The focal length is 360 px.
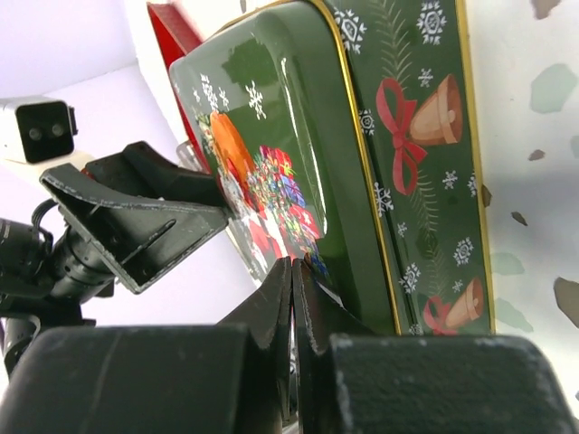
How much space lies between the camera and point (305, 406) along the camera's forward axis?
6.4cm

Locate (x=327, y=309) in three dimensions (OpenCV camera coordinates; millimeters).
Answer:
(8, 22, 89)

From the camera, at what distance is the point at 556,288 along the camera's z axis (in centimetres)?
12.3

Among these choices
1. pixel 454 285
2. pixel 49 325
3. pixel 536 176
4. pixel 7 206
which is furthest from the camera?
pixel 7 206

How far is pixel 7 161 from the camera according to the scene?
25.6 centimetres

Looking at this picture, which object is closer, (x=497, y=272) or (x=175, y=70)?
(x=497, y=272)

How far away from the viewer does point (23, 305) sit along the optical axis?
0.302m

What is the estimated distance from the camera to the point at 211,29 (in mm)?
292

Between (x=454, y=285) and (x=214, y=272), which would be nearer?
(x=454, y=285)

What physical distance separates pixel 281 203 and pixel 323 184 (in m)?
0.037

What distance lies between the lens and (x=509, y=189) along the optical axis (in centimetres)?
12.0

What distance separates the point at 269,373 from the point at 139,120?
94.6cm

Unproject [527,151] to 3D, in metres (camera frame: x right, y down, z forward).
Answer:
(0.071, -0.022, 0.108)

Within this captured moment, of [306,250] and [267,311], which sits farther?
[306,250]

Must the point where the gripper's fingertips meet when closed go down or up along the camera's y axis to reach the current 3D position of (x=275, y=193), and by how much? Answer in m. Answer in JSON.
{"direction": "up", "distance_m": 0.029}

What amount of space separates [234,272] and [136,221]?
72.2 centimetres

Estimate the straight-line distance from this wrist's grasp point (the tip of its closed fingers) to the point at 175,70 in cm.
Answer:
12.6

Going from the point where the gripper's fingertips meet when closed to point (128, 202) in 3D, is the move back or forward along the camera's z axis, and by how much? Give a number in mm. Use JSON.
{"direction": "forward", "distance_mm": 82}

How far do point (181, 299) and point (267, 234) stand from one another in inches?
31.61

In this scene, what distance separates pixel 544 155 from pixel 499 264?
5.2 cm

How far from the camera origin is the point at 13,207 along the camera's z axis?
78.3cm

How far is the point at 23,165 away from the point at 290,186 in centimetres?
24.0

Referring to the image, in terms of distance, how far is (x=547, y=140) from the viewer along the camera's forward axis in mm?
101

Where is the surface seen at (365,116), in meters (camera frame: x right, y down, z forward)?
(0.019, -0.030, 0.099)

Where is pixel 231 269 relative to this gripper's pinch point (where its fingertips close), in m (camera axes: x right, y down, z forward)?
(-0.172, 0.108, 0.796)

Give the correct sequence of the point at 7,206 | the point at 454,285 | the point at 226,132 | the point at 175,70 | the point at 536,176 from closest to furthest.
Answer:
the point at 536,176 < the point at 454,285 < the point at 226,132 < the point at 175,70 < the point at 7,206

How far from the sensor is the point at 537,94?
97 millimetres
